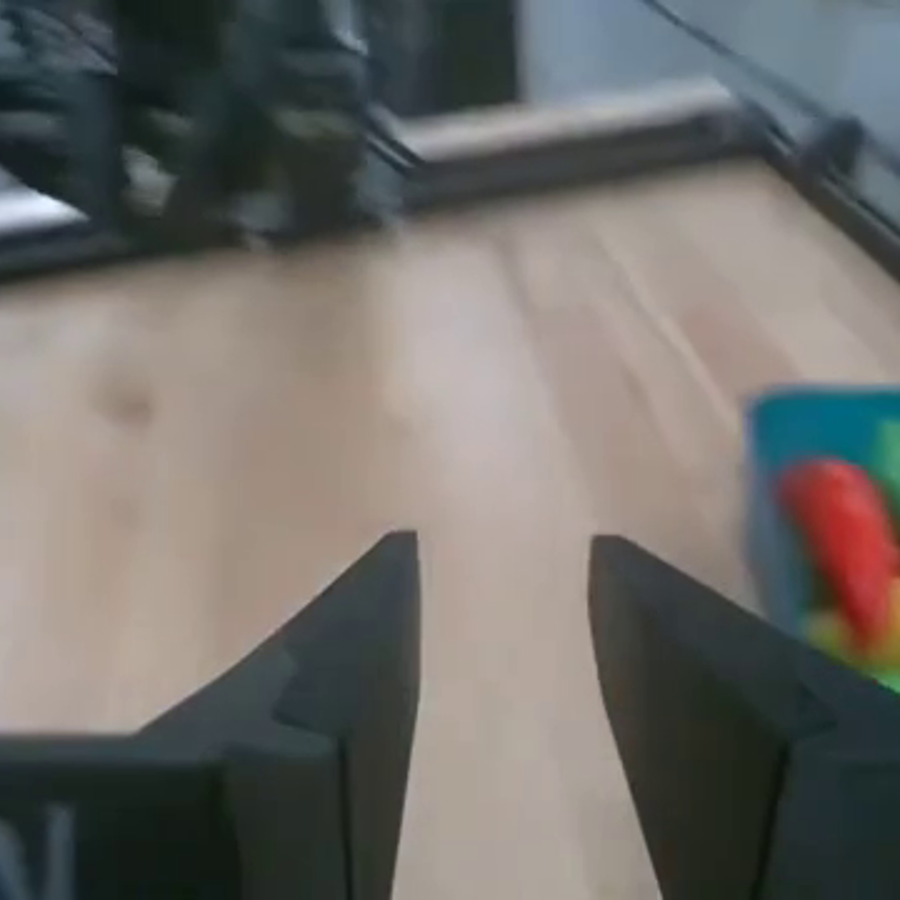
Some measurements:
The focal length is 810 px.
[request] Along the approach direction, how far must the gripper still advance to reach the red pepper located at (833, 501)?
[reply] 18.0 cm
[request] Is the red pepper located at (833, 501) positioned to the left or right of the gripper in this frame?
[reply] Right
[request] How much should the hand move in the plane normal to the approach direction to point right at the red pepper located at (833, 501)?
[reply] 13.9 cm right, then 7.0 cm down
